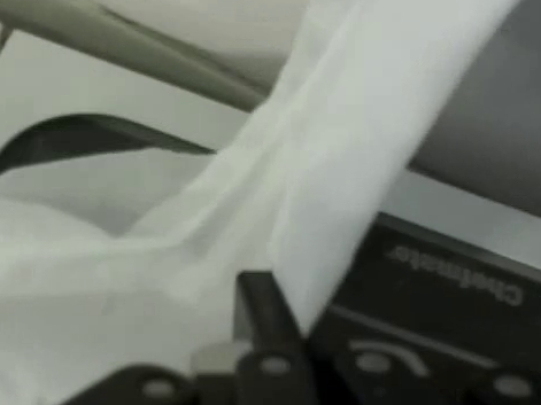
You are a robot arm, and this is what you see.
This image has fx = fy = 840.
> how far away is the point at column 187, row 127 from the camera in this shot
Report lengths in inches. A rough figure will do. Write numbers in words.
Ten inches
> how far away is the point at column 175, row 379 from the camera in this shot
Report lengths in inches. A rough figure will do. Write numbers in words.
Five inches
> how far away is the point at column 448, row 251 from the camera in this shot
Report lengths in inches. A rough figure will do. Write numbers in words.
Ten inches
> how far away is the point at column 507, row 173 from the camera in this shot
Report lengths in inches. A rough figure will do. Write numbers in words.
Eleven inches
